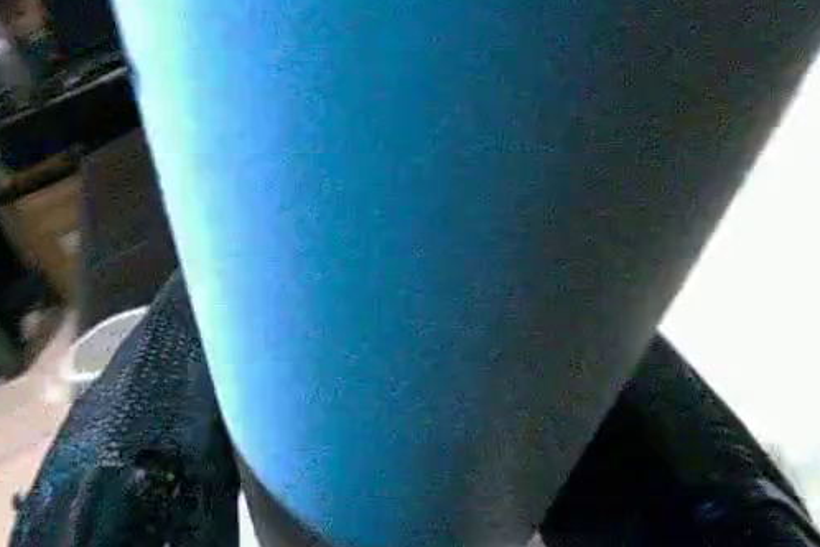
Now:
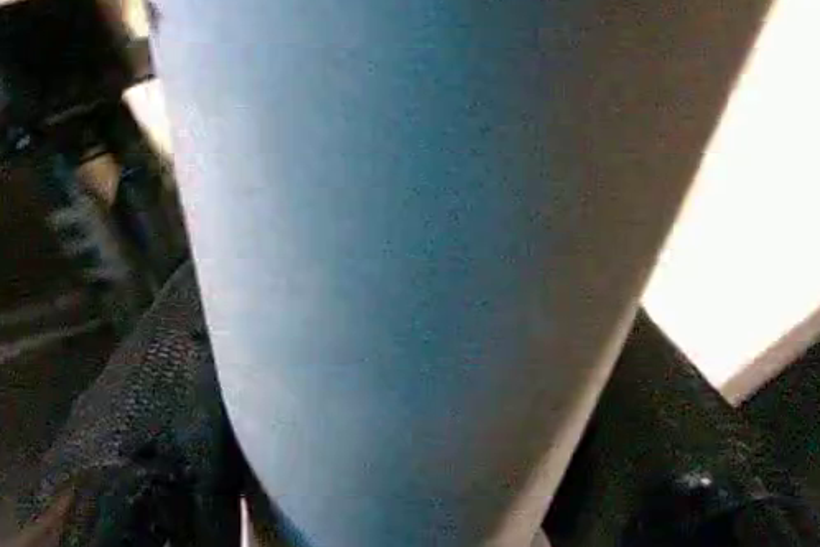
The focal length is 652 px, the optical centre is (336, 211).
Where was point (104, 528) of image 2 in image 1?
on the gripper
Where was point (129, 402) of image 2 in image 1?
on the gripper
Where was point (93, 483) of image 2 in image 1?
on the gripper
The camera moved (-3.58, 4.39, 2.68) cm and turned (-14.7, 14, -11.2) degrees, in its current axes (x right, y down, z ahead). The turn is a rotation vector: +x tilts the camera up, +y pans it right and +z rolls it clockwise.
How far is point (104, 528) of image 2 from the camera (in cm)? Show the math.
In image 1: it moves with the camera, so can't triangulate
Depth by eye ≈ 5.8 cm
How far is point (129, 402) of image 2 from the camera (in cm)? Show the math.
In image 1: it moves with the camera, so can't triangulate
Depth by eye ≈ 7.0 cm
